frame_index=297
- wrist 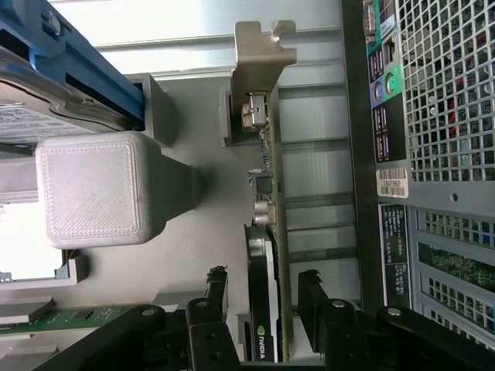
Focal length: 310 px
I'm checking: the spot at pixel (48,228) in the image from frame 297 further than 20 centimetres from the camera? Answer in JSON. {"value": false}
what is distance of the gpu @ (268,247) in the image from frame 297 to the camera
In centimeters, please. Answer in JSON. {"value_cm": 14.1}
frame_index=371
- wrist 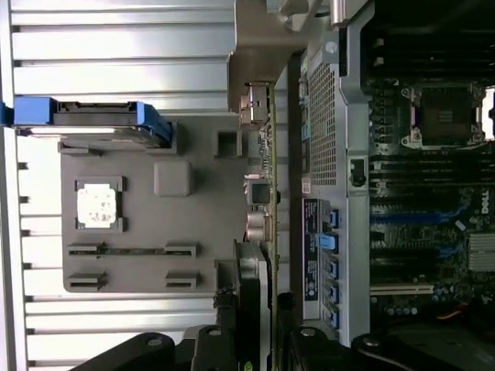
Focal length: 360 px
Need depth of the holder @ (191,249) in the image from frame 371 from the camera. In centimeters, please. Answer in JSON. {"value_cm": 39.6}
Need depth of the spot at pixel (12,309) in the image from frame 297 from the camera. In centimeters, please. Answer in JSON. {"value_cm": 19.8}
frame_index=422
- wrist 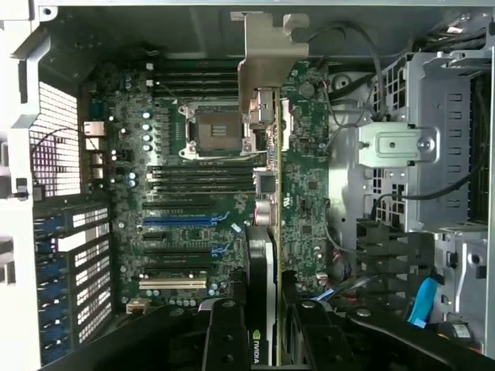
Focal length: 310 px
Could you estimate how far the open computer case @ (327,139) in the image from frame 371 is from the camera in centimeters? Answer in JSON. {"value_cm": 31.3}
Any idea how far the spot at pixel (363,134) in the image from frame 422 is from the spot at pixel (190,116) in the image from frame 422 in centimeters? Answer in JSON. {"value_cm": 21.0}
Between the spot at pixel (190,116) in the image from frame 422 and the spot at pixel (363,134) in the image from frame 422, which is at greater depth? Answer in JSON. {"value": "spot at pixel (190,116) in the image from frame 422"}
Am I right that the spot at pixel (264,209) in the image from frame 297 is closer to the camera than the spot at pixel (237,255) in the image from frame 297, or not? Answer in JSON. {"value": true}
